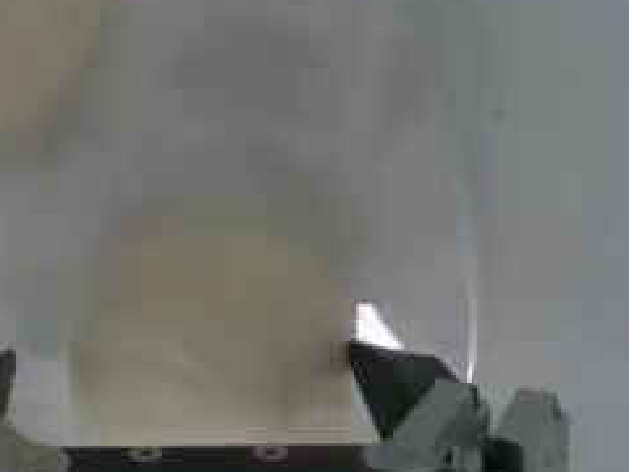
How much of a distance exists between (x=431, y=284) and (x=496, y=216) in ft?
0.147

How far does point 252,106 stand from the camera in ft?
0.767

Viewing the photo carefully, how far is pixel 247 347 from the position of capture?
0.827 ft

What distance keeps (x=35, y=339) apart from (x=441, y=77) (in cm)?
14.5

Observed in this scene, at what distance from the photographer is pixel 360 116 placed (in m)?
0.239

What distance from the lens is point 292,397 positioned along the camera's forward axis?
0.263 metres

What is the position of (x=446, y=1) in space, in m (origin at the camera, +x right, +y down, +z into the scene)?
(0.039, -0.072, 0.271)

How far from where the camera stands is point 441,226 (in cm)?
25.4

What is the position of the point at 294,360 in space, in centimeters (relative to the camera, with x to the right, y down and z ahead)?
(-0.7, 3.6, 25.7)

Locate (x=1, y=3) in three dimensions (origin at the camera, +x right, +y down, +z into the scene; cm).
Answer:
(-7.9, -5.9, 20.6)

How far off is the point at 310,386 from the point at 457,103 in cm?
9.8

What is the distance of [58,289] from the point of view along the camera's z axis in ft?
0.744

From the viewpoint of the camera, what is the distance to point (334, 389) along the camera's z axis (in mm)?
262

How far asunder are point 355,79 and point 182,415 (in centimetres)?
10.7

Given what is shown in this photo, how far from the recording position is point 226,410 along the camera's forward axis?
10.14 inches

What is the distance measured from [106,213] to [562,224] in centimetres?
15.3

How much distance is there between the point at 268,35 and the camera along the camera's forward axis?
228 millimetres
